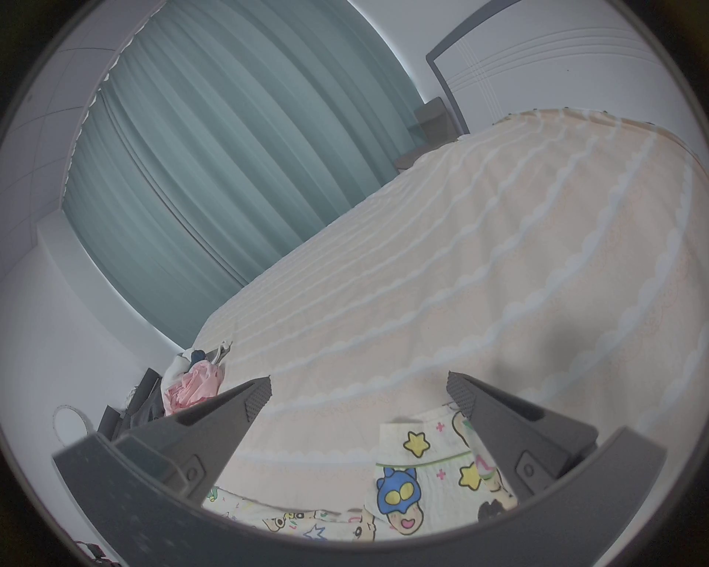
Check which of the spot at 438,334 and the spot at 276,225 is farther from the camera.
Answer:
The spot at 276,225
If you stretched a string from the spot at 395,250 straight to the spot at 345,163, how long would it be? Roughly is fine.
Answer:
899 mm
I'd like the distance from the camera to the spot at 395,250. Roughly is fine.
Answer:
383 mm
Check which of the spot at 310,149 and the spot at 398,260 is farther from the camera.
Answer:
The spot at 310,149
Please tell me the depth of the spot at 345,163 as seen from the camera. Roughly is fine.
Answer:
1005 mm
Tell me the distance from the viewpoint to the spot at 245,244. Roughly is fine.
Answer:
1218 mm
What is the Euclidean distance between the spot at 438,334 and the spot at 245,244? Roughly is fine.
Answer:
1374 mm
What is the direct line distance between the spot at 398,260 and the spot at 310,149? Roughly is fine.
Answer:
986 mm
